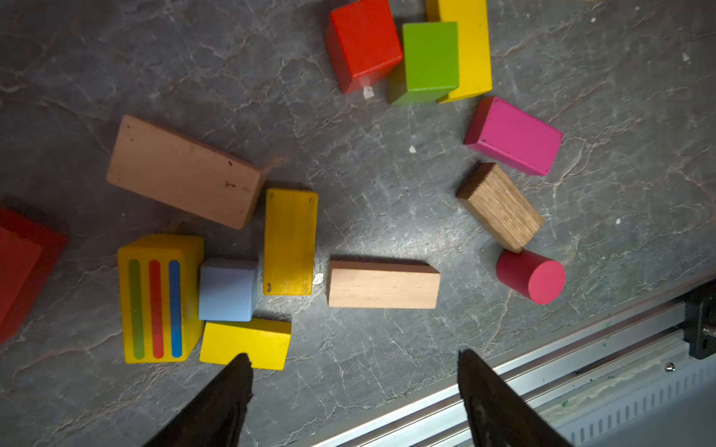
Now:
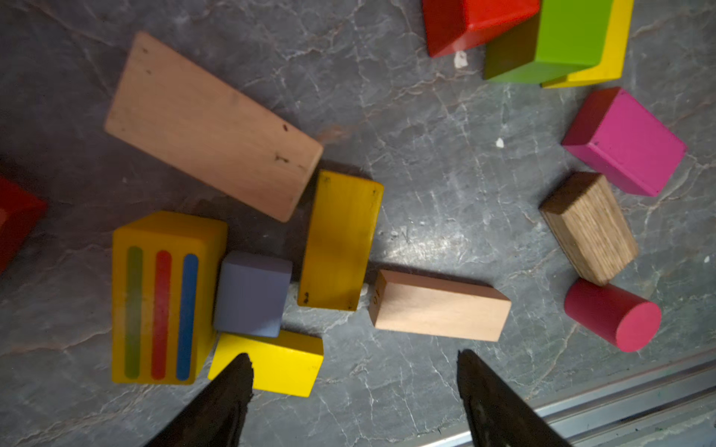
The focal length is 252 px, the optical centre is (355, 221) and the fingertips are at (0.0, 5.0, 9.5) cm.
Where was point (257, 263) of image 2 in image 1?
[227, 265]
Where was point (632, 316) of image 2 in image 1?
[538, 273]
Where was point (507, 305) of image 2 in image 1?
[436, 277]
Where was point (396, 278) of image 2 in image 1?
[340, 265]
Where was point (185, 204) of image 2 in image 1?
[170, 227]
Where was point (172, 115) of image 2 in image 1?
[151, 165]
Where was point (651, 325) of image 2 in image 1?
[558, 279]
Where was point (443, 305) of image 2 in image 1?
[382, 282]
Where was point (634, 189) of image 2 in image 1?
[530, 171]
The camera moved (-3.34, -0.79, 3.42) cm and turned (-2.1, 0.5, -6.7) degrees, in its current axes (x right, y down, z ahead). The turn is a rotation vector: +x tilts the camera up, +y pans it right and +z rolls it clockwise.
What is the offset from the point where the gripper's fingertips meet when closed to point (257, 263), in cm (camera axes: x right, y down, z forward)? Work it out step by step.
Match in image 1: (227, 265)
Lens distortion: small
Corrected for the turn = (227, 265) rotated by (2.1, -0.5, 6.7) degrees = (221, 240)
Disparity in x = 221 - 257 = -36 px
Pixels from centre = 221 - 355 = -134 px
Depth = (focal length * move right - pixels from centre * move ahead) / disparity = (252 * (-3.34) - (-134) * 3.42) / (-36) = (-841.68 - (-458.28)) / (-36) = -383.4 / (-36) = 10.6 cm
Right of the camera = (x - centre x) * depth / focal length = (257 - 355) * 10.6 / 252 = -4.1 cm
Down from the camera = (y - centre y) * depth / focal length = (263 - 221) * 10.6 / 252 = 1.8 cm
Offset = (right, down, depth) - fingertips = (-4.1, 1.8, 10.6) - (0.0, 5.0, 9.5) = (-4.1, -3.2, 1.1) cm
Would closing now pinch that exact spot? no
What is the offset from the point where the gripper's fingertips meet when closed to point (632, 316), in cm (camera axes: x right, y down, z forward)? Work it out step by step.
Match in image 1: (538, 273)
Lens distortion: small
Corrected for the turn = (538, 273) rotated by (2.1, -0.5, 6.7) degrees = (527, 284)
Disparity in x = 527 - 632 = -105 px
Pixels from centre = 527 - 355 = 172 px
Depth = (focal length * move right - pixels from centre * move ahead) / disparity = (252 * (-3.34) - 172 * 3.42) / (-105) = (-841.68 - 588.24) / (-105) = -1429.92 / (-105) = 13.6 cm
Right of the camera: about 15.1 cm
Down from the camera: about 4.8 cm
Offset = (right, down, depth) - fingertips = (15.1, 4.8, 13.6) - (0.0, 5.0, 9.5) = (15.1, -0.2, 4.1) cm
Would closing now pinch that exact spot? no
